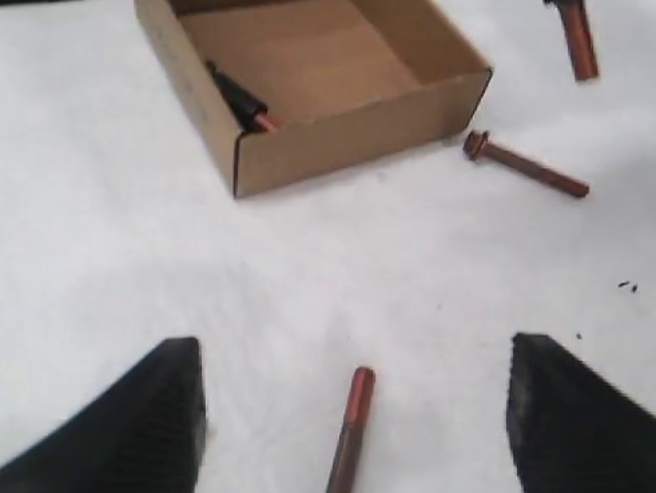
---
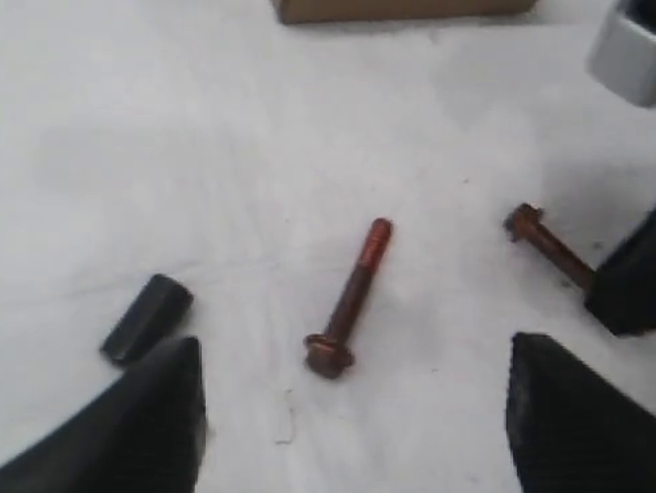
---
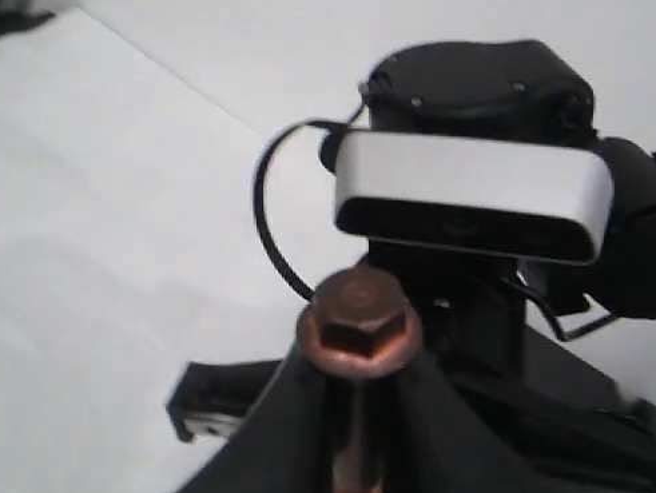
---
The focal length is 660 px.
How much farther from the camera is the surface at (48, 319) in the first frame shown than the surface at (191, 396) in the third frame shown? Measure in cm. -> 7.2 cm
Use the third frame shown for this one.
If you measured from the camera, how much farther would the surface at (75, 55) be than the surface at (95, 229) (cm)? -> approx. 17.1 cm
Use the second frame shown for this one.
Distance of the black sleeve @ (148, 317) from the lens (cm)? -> approx. 23.6 cm
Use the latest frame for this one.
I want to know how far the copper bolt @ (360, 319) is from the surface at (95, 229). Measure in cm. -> approx. 47.1 cm
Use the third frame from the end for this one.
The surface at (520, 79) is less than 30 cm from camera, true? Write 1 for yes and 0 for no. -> 0
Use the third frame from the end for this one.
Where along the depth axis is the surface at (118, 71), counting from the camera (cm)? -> approx. 37.3 cm
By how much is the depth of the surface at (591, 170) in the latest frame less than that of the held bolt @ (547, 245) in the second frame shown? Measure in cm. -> 13.0 cm
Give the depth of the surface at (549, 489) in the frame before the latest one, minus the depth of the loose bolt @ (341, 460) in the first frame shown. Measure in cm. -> -16.6 cm
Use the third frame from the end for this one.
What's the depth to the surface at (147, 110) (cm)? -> approx. 36.1 cm
